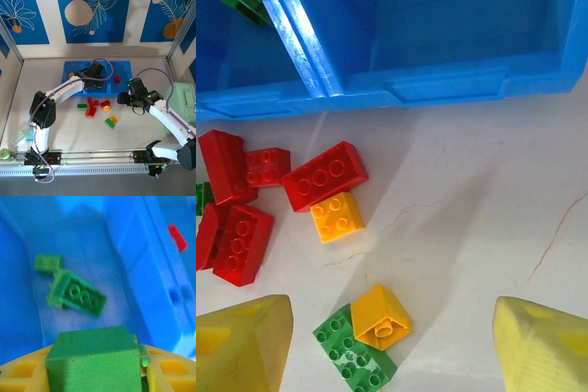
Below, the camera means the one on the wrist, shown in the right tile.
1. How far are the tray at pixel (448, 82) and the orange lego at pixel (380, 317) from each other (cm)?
16.3 centimeters
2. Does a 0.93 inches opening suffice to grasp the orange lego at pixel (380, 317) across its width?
no
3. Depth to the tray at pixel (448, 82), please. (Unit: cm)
19.9 centimeters
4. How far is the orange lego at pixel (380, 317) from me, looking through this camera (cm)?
22.7 centimeters
